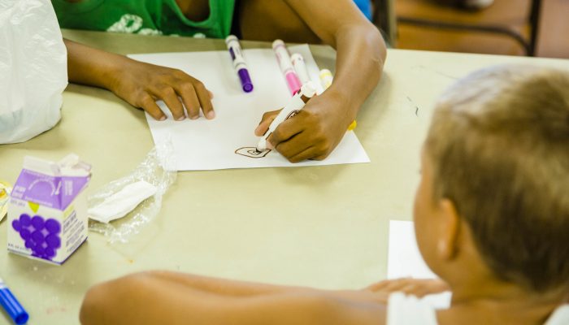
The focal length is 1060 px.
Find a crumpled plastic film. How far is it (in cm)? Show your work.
Location: (147, 208)
Edge pixels: (105, 236), (173, 148)
Apparent size = sqrt((173 - 105)^2 + (236 - 148)^2) = 111 px
Actual size ≈ 13.0 cm
Distance from the camera = focal length * actual size / apparent size = 1060 * 13.0 / 111 = 124.1 cm
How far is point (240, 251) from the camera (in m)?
1.168
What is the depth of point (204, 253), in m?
1.162
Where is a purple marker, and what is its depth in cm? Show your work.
Location: (239, 62)
Edge pixels: (229, 35), (249, 92)
Apparent size = sqrt((249 - 229)^2 + (92 - 35)^2) = 60 px
Actual size ≈ 8.3 cm
Distance from the camera = focal length * actual size / apparent size = 1060 * 8.3 / 60 = 146.6 cm
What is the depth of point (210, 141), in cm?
132.4
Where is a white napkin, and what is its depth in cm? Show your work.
Location: (122, 201)
Edge pixels: (90, 218), (154, 185)
Apparent size = sqrt((154 - 90)^2 + (218 - 185)^2) = 72 px
Actual size ≈ 8.1 cm
Distance from the camera = focal length * actual size / apparent size = 1060 * 8.1 / 72 = 119.2 cm
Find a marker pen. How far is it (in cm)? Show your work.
Location: (288, 111)
Edge pixels: (257, 149), (313, 84)
Apparent size = sqrt((313 - 257)^2 + (149 - 84)^2) = 86 px
Actual size ≈ 10.7 cm
Distance from the camera = focal length * actual size / apparent size = 1060 * 10.7 / 86 = 131.9 cm
